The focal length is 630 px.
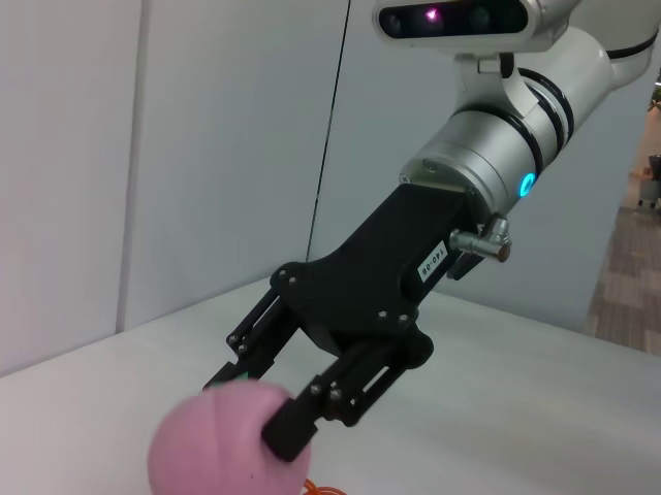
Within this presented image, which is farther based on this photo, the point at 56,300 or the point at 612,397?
the point at 612,397

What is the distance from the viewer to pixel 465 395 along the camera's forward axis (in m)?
0.619

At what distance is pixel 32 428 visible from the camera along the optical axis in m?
0.450

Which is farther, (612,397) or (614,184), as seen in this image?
(614,184)

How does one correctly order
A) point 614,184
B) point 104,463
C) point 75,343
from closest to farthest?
point 104,463 → point 75,343 → point 614,184

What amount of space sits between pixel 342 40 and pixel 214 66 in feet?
1.111

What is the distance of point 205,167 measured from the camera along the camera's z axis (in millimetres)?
678

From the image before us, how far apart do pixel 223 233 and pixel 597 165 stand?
19.88 inches

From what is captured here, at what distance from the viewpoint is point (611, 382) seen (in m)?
0.716

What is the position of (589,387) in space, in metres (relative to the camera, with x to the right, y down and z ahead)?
(0.288, 0.149, 0.689)

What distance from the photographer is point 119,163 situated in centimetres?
55.5

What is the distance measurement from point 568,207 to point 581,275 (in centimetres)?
9.8

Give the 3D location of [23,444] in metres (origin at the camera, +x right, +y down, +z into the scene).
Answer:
(-0.203, 0.132, 0.430)

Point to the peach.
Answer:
[217,447]

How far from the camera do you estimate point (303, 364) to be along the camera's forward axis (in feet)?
2.046

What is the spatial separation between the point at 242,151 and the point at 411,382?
1.078 ft

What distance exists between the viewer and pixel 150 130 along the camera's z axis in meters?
0.582

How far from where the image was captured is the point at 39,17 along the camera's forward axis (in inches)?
17.46
